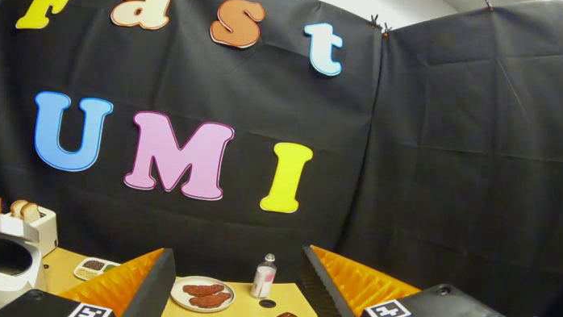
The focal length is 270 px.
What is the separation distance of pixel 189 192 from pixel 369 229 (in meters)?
0.760

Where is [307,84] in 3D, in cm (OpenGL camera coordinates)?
(11.6, 34.4, -103.0)

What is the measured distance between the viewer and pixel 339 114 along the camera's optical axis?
1.091 metres

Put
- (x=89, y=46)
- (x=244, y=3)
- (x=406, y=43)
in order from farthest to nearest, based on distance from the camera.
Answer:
(x=406, y=43), (x=244, y=3), (x=89, y=46)

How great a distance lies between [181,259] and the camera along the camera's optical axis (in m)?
0.875

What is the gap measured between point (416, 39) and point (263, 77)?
2.697 ft

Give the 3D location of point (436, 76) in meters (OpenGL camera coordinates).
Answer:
(0.694, 0.374, -0.931)

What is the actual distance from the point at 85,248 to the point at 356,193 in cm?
118.9

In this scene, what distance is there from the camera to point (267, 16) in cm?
95.6

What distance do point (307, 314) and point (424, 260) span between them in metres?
0.475

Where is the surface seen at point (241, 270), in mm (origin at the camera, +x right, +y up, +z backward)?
(-143, -522, -960)

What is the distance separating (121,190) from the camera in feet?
2.586

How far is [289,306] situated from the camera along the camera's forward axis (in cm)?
70.7

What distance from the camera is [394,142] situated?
41.96 inches

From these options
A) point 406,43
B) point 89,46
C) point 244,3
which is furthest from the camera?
point 406,43

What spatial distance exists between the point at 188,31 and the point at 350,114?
791mm

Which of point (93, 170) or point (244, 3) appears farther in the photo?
point (244, 3)

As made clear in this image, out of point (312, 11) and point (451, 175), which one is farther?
point (312, 11)

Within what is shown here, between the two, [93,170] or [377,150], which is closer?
[93,170]

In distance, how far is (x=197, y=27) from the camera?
84.6 cm

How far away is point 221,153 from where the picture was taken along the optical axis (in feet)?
2.982

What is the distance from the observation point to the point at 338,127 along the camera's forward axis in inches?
42.79

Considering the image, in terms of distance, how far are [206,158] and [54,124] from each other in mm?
605
